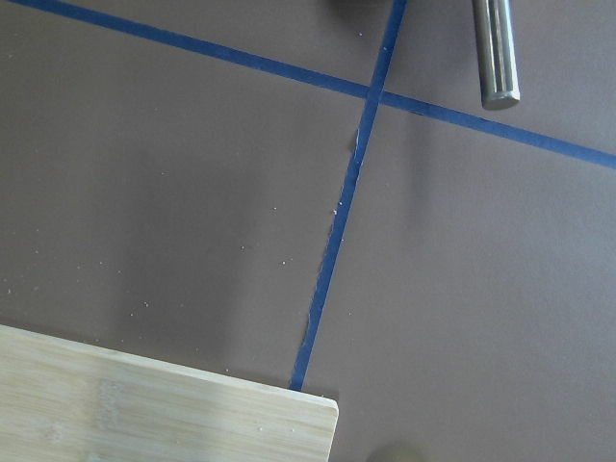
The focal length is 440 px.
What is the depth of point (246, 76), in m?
0.339
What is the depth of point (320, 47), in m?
0.340
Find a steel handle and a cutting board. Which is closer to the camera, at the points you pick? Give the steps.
Steel handle: pixel (496, 47), depth ≈ 23.4 cm
Cutting board: pixel (144, 414), depth ≈ 33.4 cm
Comparison: 23.4 < 33.4
Closer to the camera: steel handle
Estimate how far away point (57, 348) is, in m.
0.330
